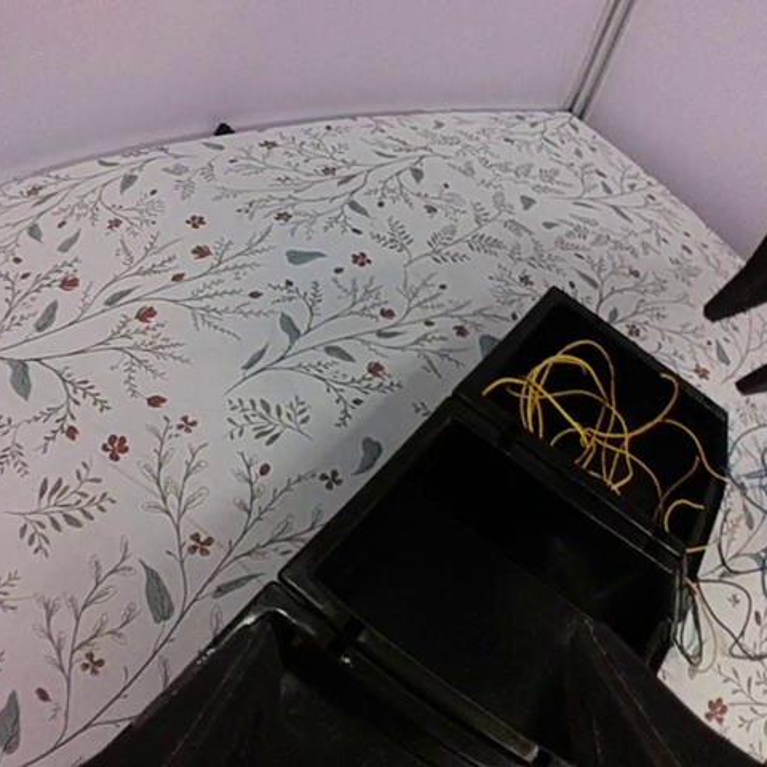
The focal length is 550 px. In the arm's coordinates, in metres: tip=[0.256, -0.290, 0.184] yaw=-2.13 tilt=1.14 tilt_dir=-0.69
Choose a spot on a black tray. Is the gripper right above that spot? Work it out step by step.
Black tray: pixel (464, 568)
Where the gripper would land: (325, 707)
Offset right in the image ~ 0.071 m
Offset up in the image ~ 0.081 m
Image right, in the arm's axes = (cos(yaw), sin(yaw)) = (cos(-2.13), sin(-2.13)) = (-0.531, -0.848)
Image up, in the arm's axes = (-sin(yaw), cos(yaw)) = (0.848, -0.531)
Move = offset right * image right + offset up * image up = 0.071 * (-0.531, -0.848) + 0.081 * (0.848, -0.531) = (0.031, -0.103) m
Target = tip + move = (0.256, -0.290) + (0.031, -0.103) = (0.287, -0.393) m
Distance to move = sqrt(0.031**2 + (-0.103)**2) = 0.108 m
Lined up (within 0.02 m)? 0.108 >= 0.02, so no
